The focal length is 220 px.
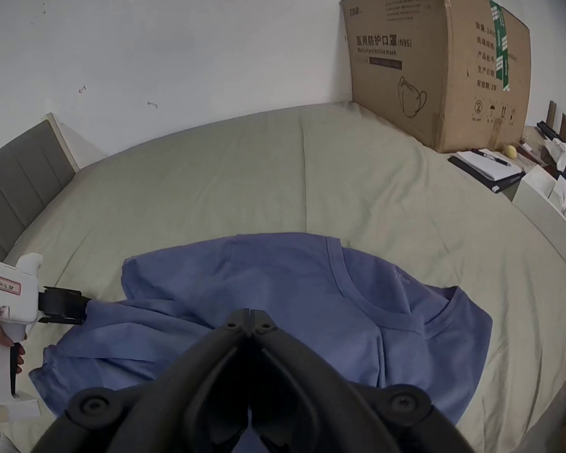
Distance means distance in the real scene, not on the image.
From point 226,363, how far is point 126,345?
0.188m

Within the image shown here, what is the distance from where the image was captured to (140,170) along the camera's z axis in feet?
2.025

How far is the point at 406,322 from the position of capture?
204 mm

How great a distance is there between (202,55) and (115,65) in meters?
0.409

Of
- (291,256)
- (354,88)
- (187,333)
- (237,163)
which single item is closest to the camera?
(187,333)

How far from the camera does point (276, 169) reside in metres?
0.493

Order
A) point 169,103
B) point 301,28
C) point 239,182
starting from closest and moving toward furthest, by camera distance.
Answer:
point 239,182 < point 301,28 < point 169,103

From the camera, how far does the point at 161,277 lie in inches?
10.58

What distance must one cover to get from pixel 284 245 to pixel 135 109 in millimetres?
1003

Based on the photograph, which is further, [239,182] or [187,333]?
[239,182]

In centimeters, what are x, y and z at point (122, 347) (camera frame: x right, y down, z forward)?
(-16.0, 13.1, 17.1)

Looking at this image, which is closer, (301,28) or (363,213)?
(363,213)

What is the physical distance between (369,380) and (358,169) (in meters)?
0.400

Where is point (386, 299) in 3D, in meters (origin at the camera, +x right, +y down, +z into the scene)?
(0.118, 0.081, 0.230)

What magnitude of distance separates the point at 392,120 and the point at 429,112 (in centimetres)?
20.4

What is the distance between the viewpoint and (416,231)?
1.042 ft

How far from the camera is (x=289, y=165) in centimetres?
50.2

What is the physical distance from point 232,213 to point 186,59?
808mm

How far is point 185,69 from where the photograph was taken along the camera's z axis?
29.01 inches

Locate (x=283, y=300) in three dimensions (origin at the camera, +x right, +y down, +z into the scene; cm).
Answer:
(0.2, 8.0, 23.9)

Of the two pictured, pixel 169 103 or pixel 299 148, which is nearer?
pixel 299 148

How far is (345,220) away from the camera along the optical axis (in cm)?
35.0

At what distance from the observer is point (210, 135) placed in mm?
757
